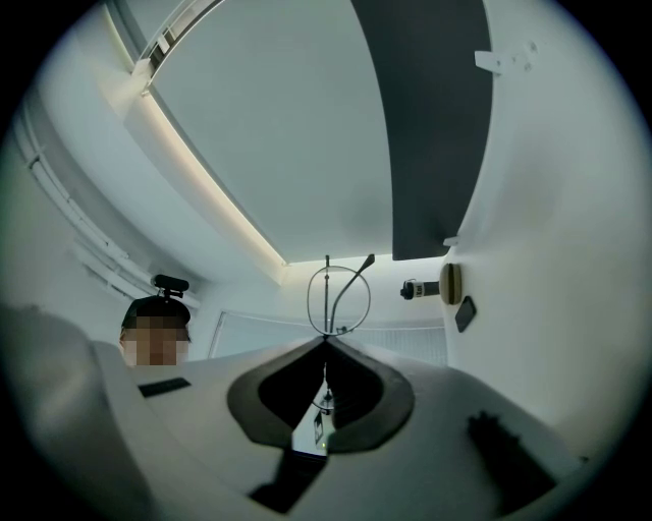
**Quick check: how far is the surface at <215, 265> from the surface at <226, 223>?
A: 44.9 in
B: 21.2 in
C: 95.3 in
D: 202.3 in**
B

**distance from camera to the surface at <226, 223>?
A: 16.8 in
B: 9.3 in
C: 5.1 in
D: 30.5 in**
D

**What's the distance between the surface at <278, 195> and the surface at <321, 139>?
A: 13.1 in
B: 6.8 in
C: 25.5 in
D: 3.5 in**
A

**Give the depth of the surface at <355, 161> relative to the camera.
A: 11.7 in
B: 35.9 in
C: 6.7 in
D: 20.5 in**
D

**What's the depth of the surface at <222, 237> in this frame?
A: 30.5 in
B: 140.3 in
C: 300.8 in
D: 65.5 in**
A

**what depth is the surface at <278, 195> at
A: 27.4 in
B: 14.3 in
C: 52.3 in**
A

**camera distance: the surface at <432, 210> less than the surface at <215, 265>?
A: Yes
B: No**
A

